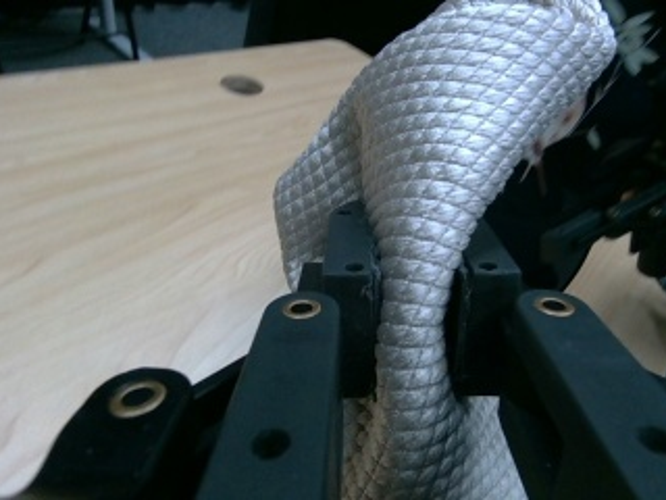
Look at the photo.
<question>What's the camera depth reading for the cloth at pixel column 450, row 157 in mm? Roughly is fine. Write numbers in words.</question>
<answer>Eighty-seven millimetres.</answer>
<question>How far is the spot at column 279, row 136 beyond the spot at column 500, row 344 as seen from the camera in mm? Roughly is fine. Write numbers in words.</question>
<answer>Three hundred ninety millimetres.</answer>
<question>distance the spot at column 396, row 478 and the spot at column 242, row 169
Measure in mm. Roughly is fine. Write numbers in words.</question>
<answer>Three hundred sixty-four millimetres.</answer>
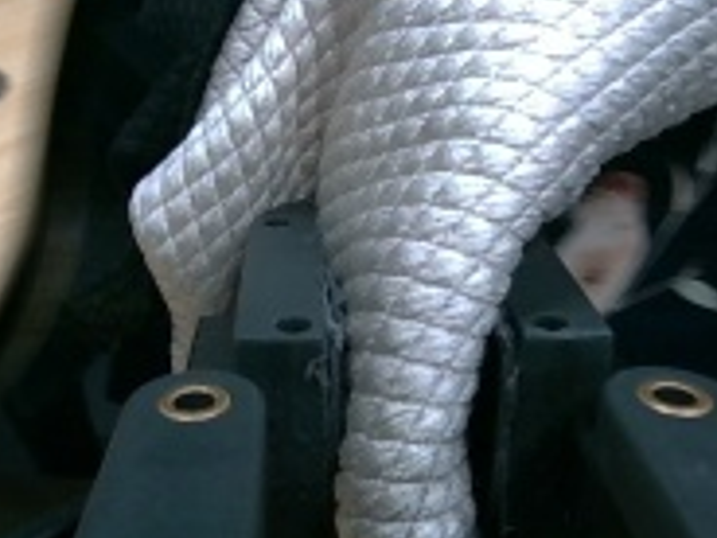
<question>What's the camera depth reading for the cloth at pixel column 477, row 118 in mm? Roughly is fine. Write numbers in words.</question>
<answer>Eighty-nine millimetres.</answer>
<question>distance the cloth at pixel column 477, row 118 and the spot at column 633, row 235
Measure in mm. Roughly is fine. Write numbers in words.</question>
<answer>Sixty-two millimetres.</answer>
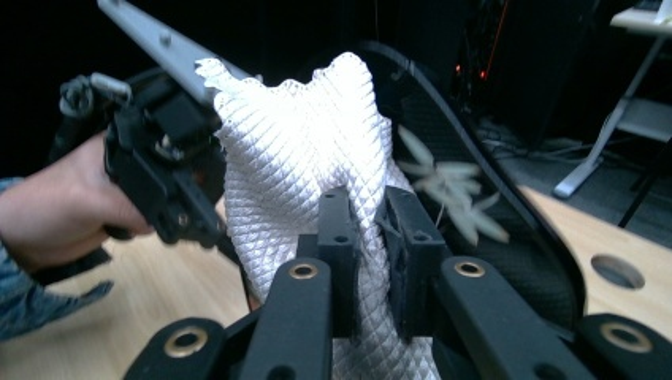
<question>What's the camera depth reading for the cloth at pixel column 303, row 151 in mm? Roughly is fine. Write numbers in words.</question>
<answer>One hundred twelve millimetres.</answer>
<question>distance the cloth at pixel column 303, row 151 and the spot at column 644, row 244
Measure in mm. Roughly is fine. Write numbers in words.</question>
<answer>Four hundred eighty-eight millimetres.</answer>
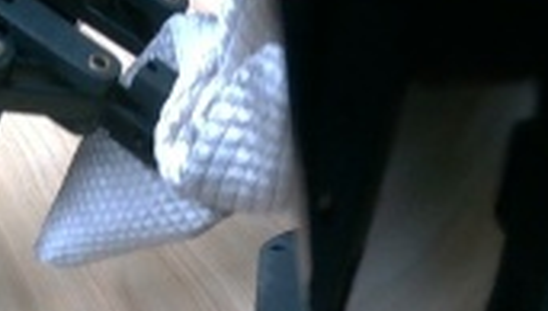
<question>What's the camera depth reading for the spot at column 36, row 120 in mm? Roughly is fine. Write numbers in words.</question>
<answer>Three hundred sixty-three millimetres.</answer>
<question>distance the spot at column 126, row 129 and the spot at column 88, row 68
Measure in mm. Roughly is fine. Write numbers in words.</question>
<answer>Sixteen millimetres.</answer>
